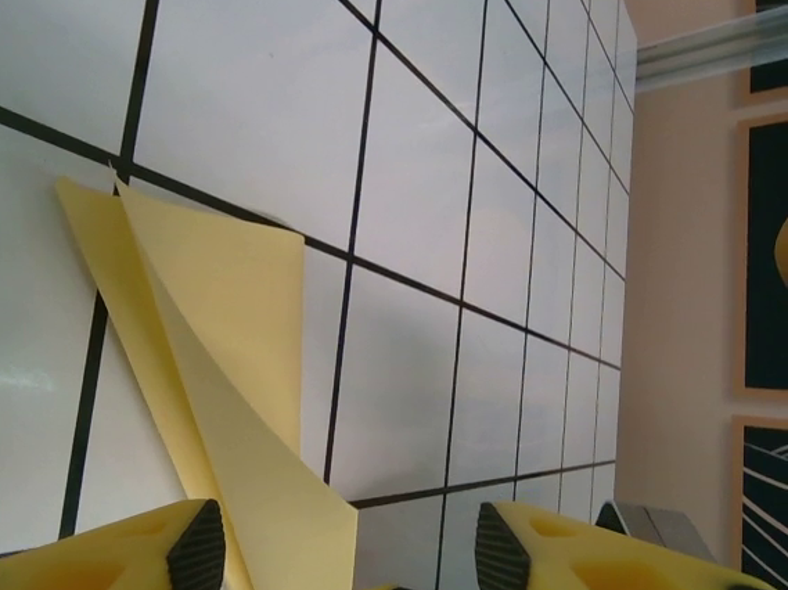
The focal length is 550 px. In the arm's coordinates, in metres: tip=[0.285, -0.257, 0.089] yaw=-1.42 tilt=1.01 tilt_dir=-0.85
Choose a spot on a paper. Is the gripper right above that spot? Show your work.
Paper: pixel (227, 351)
Spot straight below the gripper: (101, 458)
Error right in the image ≈ 0.041 m
Error up in the image ≈ 0.027 m
Image right, in the arm's axes = (cos(yaw), sin(yaw)) = (cos(-1.42), sin(-1.42)) = (0.150, -0.989)
Image up, in the arm's axes = (-sin(yaw), cos(yaw)) = (0.989, 0.150)
Move = error right × image right + error up × image up = 0.041 × (0.150, -0.989) + 0.027 × (0.989, 0.150) = (0.033, -0.036) m
New position = tip + move = (0.285, -0.257) + (0.033, -0.036) = (0.318, -0.293) m
Distance to move = √(0.033² + (-0.036)²) = 0.049 m
Lined up (within 0.02 m)? 0.049 ≥ 0.02, so no
